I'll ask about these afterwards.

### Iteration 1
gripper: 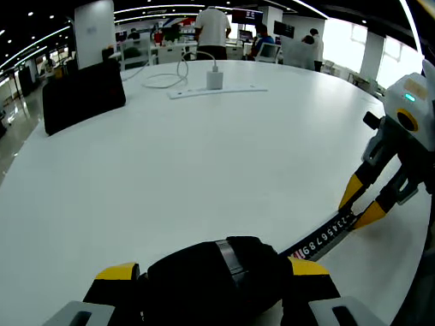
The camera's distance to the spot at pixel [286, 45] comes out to 1.216 m.
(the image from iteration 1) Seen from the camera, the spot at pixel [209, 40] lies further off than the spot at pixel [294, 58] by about 1.255 m.

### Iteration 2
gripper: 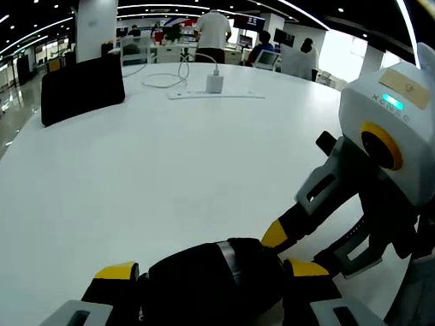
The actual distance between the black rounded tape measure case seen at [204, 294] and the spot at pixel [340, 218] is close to 0.227 m.

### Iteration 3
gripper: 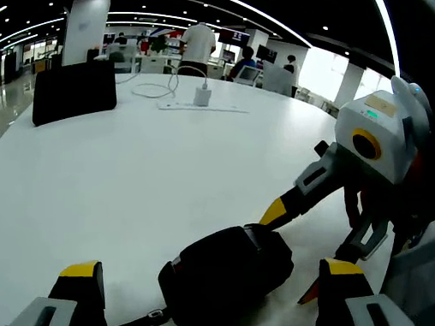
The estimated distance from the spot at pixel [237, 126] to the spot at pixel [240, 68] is 2.979 m.
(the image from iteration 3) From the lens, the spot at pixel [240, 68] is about 2.934 m away.
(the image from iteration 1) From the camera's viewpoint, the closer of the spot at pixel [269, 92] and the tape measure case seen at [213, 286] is the tape measure case seen at [213, 286].
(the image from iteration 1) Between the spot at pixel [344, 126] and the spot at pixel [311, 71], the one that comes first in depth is the spot at pixel [344, 126].
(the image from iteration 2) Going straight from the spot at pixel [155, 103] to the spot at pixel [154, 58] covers 2.949 m.
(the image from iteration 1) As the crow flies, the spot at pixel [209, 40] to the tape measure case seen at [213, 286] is 3.253 m.
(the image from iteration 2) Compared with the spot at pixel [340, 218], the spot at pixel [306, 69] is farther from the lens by 1.234 m.
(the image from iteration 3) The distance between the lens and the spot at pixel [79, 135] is 0.264 m.
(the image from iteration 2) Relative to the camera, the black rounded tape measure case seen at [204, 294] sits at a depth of 0.062 m.
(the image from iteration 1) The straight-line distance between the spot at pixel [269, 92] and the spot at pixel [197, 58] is 2.714 m.
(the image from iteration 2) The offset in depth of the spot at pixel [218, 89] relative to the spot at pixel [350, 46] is -2.740 m.
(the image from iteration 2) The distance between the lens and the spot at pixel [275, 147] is 0.312 m.
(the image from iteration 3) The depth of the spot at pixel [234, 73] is 3.020 m.
